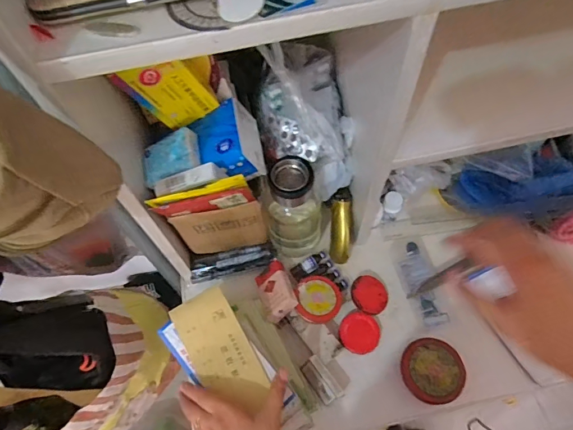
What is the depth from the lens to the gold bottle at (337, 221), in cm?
66.9
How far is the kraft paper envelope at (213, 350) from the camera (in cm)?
51.7
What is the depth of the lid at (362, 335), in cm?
64.0
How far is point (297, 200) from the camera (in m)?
0.596
